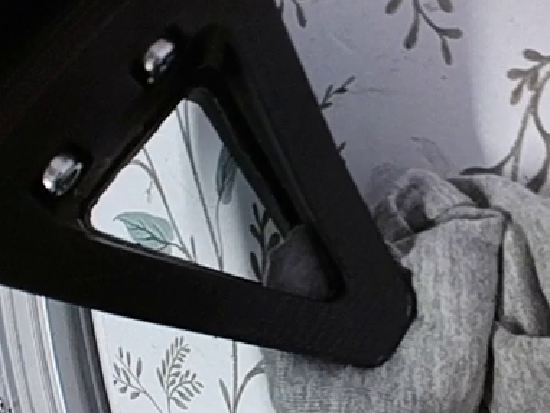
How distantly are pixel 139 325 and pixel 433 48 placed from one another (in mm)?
132

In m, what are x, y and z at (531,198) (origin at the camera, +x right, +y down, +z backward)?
(0.049, -0.001, -0.086)

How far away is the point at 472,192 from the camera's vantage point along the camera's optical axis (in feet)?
0.319

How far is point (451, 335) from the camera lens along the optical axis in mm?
85

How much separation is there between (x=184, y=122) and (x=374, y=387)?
103 mm

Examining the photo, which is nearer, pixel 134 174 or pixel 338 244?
pixel 338 244

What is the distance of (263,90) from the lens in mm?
72

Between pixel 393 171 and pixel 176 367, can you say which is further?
pixel 176 367

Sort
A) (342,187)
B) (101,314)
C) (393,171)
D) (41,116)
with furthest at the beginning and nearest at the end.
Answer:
(101,314) → (393,171) → (342,187) → (41,116)

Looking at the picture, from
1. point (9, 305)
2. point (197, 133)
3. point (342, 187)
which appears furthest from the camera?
point (9, 305)

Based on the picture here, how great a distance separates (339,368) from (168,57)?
0.205 feet

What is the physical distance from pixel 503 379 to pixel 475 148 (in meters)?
0.049

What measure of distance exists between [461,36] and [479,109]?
1.8 cm

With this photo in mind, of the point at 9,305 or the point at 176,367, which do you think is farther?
the point at 9,305

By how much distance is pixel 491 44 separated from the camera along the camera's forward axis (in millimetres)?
97

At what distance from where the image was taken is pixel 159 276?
0.224ft

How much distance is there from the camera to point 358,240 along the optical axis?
83mm

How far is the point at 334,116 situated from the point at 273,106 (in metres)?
0.052

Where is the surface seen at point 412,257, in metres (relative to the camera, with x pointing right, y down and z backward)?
(0.026, 0.010, -0.092)

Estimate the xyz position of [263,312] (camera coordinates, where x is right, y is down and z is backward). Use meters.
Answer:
(-0.002, 0.017, -0.077)

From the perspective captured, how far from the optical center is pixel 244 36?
0.069 metres

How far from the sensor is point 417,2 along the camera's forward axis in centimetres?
10.8

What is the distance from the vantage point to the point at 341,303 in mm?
82
